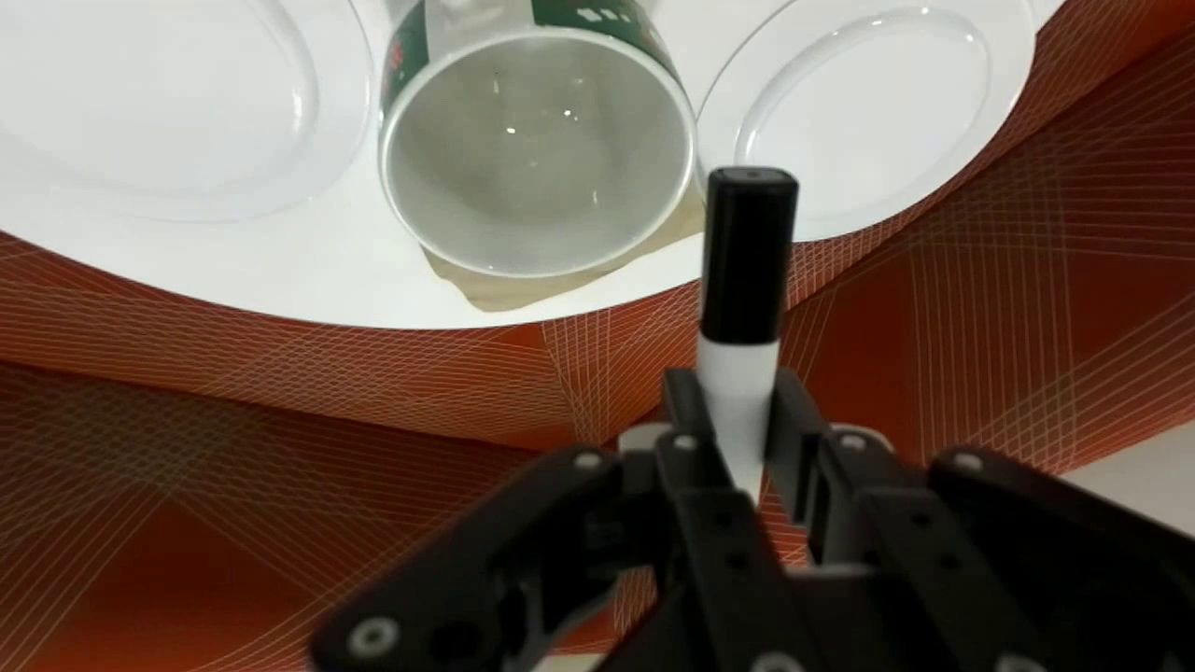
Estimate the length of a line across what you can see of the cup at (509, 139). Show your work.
True size ≈ 11.4 cm
Edge pixels: (381, 139), (694, 139)
Size in the image = 694 - 381 = 313 px
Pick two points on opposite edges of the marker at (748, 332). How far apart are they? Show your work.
True size ≈ 1.7 cm
Edge pixels: (701, 327), (778, 336)
Size in the image = √((778 - 701)² + (336 - 327)²) = 78 px
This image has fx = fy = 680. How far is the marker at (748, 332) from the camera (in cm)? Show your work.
Distance = focal length · true size / size in the image = 680 · 1.7 / 78 = 14.8 cm
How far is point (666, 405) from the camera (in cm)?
15.2
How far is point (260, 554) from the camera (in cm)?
95.8
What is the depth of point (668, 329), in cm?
110.4
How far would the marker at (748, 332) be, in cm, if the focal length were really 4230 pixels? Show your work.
Distance = focal length · true size / size in the image = 4230 · 1.7 / 78 = 92.2 cm
